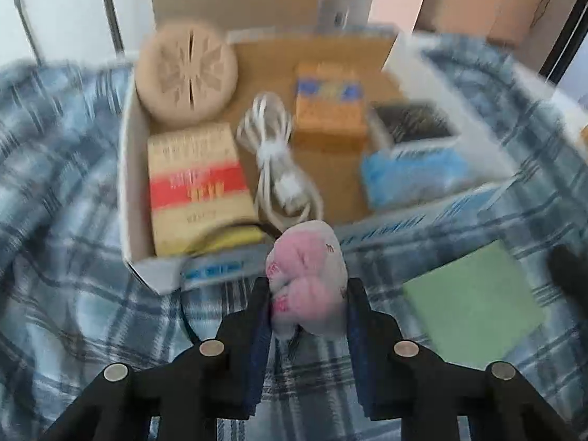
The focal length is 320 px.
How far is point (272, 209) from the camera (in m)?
0.185
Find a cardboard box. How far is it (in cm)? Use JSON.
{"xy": [130, 185], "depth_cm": 15.1}
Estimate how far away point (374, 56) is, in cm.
28.8
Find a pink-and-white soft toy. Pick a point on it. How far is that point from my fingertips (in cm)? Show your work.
Where the fingertips would meet: at (307, 287), depth ~ 13.1 cm
Pink-and-white soft toy: at (306, 275), depth ~ 10.5 cm
Forward = object depth - fingertip depth = 10.5 - 13.1 = -2.6 cm
Right of the fingertips ~ 0.0 cm
Down from the fingertips ~ -1.1 cm
Straight-line distance = sqrt(forward**2 + right**2 + down**2) = sqrt((-2.6)**2 + 0.0**2 + (-1.1)**2) = 2.8 cm
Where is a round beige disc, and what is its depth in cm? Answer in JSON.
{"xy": [186, 79], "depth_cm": 21.1}
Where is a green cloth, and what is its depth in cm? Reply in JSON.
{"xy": [480, 296], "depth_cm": 17.2}
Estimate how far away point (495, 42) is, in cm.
157.4
